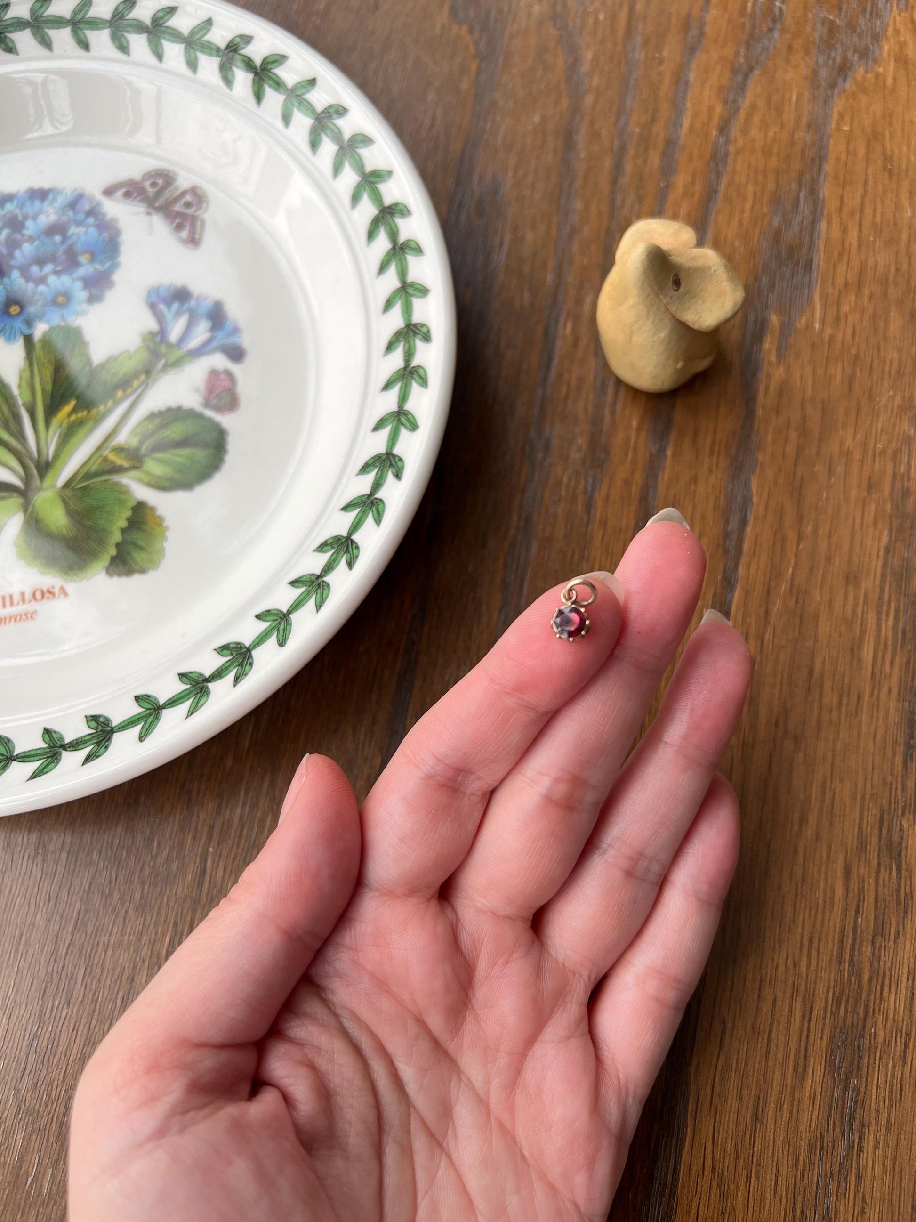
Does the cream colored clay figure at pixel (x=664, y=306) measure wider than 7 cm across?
No

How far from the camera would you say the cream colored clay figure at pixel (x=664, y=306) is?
27 cm

